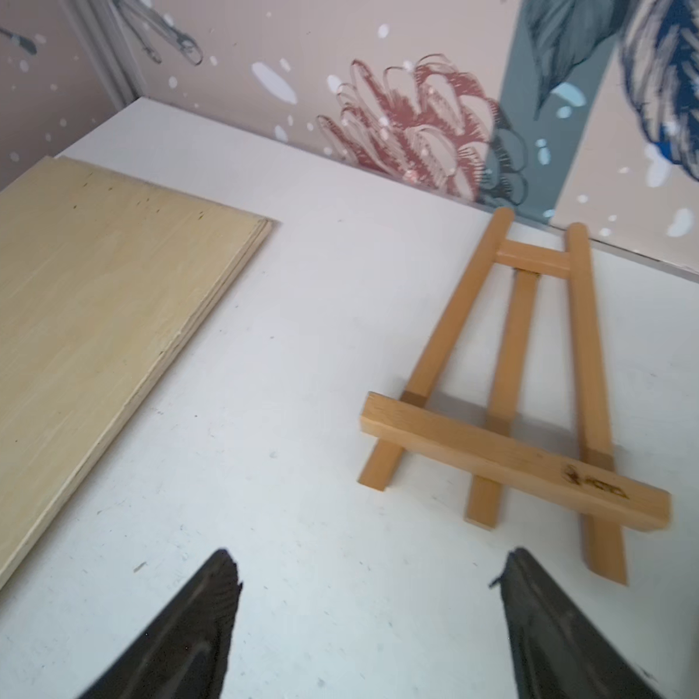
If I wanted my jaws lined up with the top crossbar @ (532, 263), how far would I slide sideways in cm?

14.2 centimetres right.

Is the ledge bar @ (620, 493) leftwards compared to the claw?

No.

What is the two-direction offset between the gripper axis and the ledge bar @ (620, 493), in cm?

14.7 centimetres right, 8.9 centimetres down.

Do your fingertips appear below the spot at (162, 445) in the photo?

Yes.

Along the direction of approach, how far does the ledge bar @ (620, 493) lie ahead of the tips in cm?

11.0 centimetres.

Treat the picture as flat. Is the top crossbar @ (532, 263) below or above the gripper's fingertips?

Above.

